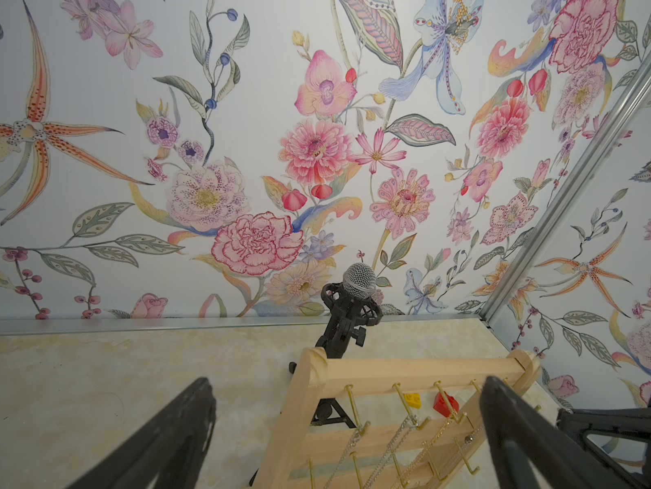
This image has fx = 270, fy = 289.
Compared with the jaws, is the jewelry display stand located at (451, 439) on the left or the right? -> right
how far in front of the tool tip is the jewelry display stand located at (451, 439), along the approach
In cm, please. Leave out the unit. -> 10.3
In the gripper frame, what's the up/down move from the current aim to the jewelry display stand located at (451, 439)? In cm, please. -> down: 21.5
